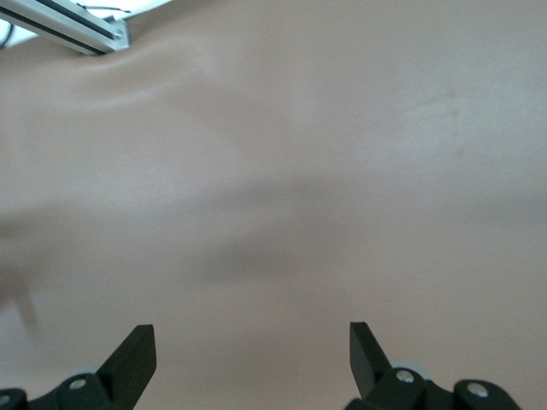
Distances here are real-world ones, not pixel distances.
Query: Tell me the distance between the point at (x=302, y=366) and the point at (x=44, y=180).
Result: Close to 506 mm.
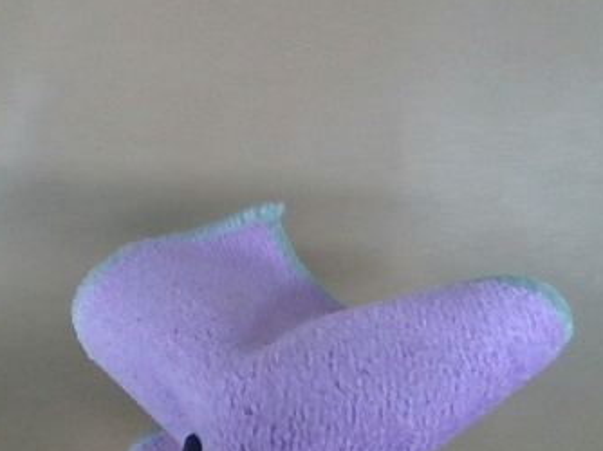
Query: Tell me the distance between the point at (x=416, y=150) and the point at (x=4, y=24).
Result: Close to 238 mm.
